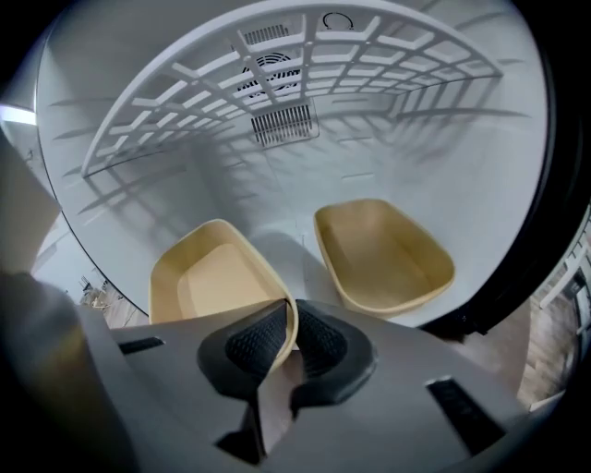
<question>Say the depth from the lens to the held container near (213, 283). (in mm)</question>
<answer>146 mm.</answer>
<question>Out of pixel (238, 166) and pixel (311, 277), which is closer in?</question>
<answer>Pixel (311, 277).</answer>
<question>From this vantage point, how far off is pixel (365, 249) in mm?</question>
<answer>187 mm.</answer>
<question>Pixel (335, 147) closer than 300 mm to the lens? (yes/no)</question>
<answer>Yes.</answer>
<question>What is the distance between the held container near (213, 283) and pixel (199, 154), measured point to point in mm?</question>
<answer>217 mm.</answer>
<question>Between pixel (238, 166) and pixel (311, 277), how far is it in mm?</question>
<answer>212 mm.</answer>
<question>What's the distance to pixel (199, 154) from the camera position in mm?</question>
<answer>199 mm.</answer>
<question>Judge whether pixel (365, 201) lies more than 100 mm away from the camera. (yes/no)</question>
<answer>Yes.</answer>
